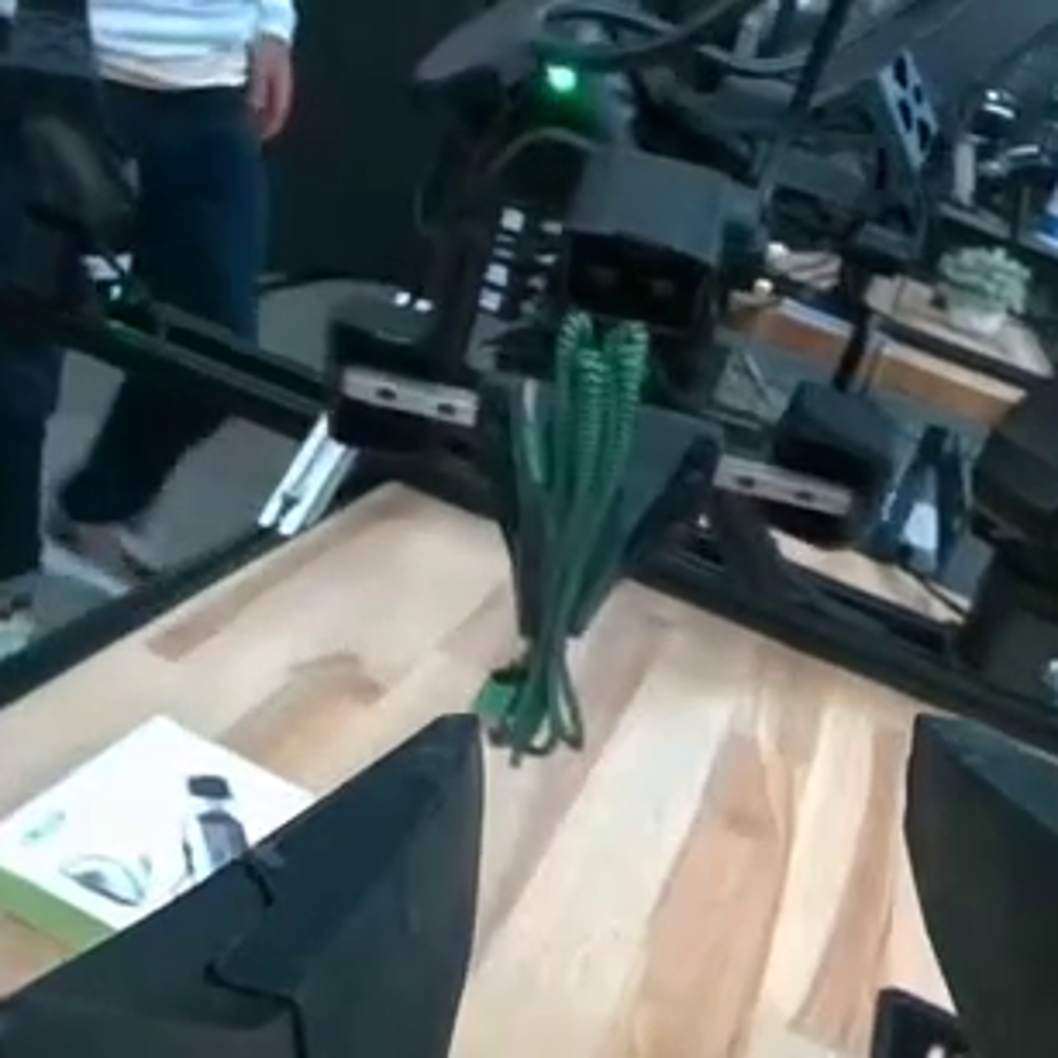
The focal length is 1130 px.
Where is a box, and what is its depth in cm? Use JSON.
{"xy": [170, 808], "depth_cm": 34.4}
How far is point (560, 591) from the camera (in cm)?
30.4
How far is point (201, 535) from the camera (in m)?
0.535
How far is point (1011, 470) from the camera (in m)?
0.567
